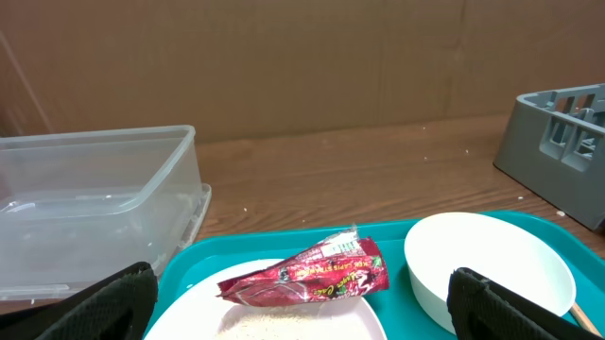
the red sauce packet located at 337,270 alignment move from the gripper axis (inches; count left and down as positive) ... (-1.1, +4.3)
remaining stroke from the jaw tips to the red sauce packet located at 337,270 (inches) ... 4.6
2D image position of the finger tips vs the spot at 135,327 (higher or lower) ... higher
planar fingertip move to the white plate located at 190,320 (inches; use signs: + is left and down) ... (+3.8, +6.2)
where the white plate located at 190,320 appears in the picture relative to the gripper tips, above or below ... below
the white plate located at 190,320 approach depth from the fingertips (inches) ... 4.2
